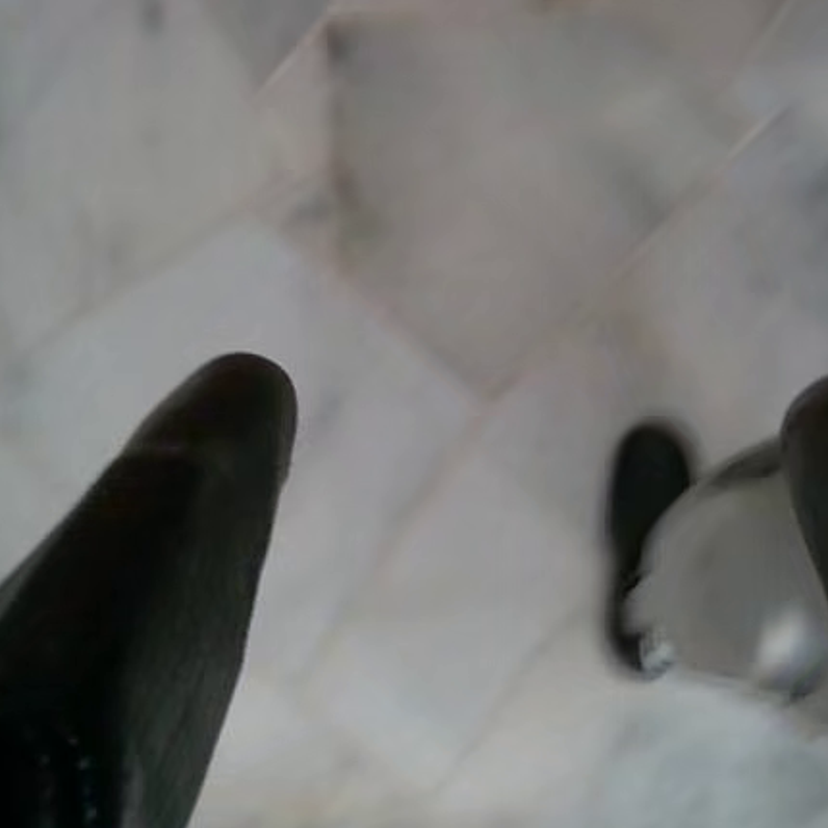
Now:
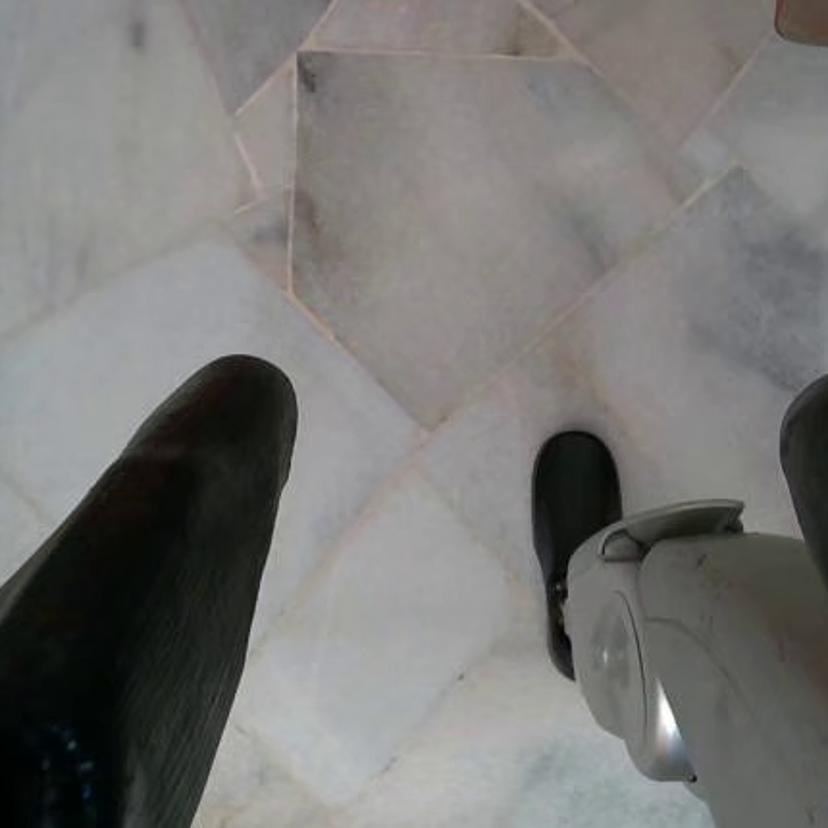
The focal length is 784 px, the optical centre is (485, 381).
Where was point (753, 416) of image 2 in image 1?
[821, 362]
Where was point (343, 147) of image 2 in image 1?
[377, 116]
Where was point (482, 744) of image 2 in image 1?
[567, 716]
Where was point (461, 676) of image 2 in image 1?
[540, 650]
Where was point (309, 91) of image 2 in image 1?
[338, 61]
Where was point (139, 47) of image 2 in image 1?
[156, 27]
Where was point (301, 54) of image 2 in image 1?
[327, 23]
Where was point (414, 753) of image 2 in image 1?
[499, 731]
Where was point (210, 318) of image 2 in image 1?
[253, 303]
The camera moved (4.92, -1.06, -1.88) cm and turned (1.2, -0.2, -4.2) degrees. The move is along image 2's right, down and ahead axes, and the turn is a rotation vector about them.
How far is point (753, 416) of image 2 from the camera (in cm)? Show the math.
Same point in image 1: (821, 362)
Lens distortion: small
Corrected for the turn = (821, 362) rotated by (-1.2, 0.2, 4.2) degrees = (824, 403)
Parallax in x = 824 - 753 = 71 px
Pixels from centre = 824 - 485 = 339 px
Depth = (focal length × move right - pixels from centre × move ahead) / parallax = (784 × 4.92 - 339 × (-1.88)) / 71 = (3857.28 - (-637.32)) / 71 = 4494.6 / 71 = 63.3 cm
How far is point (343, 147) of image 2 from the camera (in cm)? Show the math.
Same point in image 1: (377, 116)
Lens distortion: small
Corrected for the turn = (377, 116) rotated by (-1.2, 0.2, 4.2) degrees = (399, 127)
Parallax in x = 399 - 343 = 56 px
Pixels from centre = 399 - 485 = -86 px
Depth = (focal length × move right - pixels from centre × move ahead) / parallax = (784 × 4.92 - (-86) × (-1.88)) / 56 = (3857.28 - 161.68) / 56 = 3695.6 / 56 = 66.0 cm
